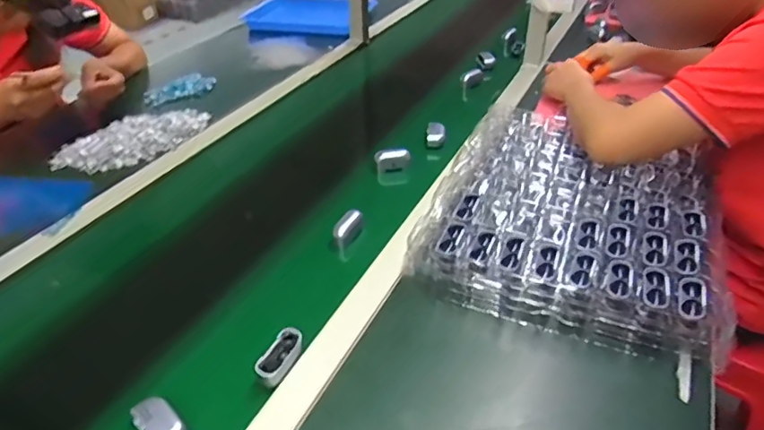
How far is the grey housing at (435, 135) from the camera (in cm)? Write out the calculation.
Endpoints: (434, 121), (434, 148)
True size ≈ 4.7 cm
Size in the image = 148 − 121 = 27 px
Focal length ≈ 550 px
Distance = focal length × true size / size in the image = 550 × 4.7 / 27 = 95.7 cm
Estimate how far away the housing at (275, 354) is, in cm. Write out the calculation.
Endpoints: (300, 331), (260, 382)
True size ≈ 6.7 cm
Size in the image = √((300 − 260)² + (382 − 331)²) = 65 px
Distance = focal length × true size / size in the image = 550 × 6.7 / 65 = 56.7 cm
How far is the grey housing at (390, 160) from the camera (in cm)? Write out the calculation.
Endpoints: (374, 161), (411, 157)
True size ≈ 5.9 cm
Size in the image = √((411 − 374)² + (161 − 157)²) = 37 px
Distance = focal length × true size / size in the image = 550 × 5.9 / 37 = 87.7 cm
